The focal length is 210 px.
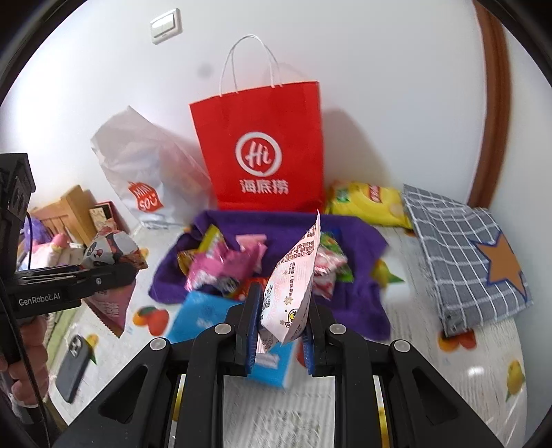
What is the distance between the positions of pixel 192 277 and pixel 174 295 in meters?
0.05

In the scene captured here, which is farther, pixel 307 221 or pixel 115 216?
pixel 115 216

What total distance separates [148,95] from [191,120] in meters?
0.16

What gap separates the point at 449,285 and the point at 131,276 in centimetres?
38.9

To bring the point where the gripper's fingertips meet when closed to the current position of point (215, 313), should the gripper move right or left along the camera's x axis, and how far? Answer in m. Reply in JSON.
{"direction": "left", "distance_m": 0.077}

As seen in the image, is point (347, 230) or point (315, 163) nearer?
point (315, 163)

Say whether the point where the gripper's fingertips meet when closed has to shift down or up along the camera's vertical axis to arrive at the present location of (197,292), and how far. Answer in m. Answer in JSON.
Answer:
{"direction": "down", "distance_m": 0.041}

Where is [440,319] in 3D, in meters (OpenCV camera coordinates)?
(0.236, 0.126, 0.228)

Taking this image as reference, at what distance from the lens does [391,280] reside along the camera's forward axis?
0.30 m

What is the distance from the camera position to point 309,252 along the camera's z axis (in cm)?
8.4

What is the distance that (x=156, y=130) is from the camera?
353 mm

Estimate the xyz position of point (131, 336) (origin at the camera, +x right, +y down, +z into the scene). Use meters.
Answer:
(-0.249, 0.171, 0.260)

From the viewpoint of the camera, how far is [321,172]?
345 millimetres

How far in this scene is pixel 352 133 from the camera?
16.14 inches

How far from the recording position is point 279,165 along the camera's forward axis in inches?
13.96

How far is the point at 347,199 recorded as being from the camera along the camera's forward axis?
40.4cm

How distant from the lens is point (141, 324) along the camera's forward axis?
0.915ft

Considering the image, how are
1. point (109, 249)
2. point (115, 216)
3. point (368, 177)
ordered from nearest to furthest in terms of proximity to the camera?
point (109, 249)
point (368, 177)
point (115, 216)

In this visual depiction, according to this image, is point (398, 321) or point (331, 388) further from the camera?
point (398, 321)

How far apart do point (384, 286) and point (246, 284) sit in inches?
8.22

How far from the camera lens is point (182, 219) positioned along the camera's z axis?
45.1 cm

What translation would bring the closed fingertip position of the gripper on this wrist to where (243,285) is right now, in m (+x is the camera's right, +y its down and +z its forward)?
(-0.053, 0.036, 0.164)

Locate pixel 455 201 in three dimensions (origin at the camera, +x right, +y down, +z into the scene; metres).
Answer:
(0.453, -0.084, 0.406)

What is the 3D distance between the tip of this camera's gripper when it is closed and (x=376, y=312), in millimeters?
174

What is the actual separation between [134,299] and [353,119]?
57.4cm

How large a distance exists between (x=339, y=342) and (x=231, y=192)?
15.48 inches

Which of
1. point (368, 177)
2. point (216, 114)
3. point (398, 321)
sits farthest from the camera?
point (368, 177)
